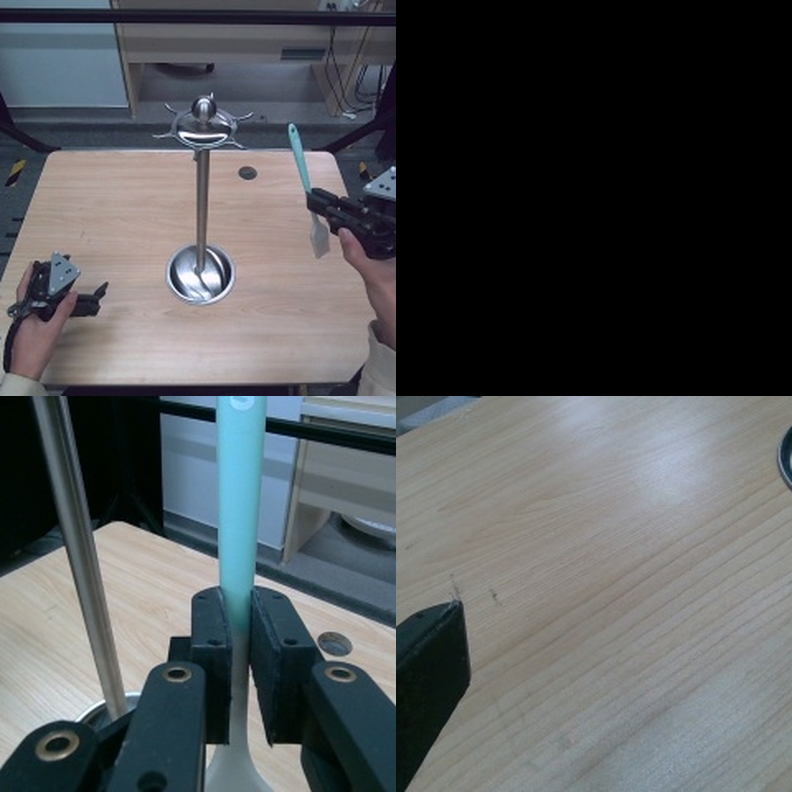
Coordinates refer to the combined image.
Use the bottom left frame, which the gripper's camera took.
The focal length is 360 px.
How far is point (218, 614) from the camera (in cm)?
9.0
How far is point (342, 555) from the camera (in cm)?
179.0
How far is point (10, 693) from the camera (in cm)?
45.4
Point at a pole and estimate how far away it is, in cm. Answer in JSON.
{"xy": [79, 551], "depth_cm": 23.3}
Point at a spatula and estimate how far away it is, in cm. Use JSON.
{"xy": [240, 520], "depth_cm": 8.9}
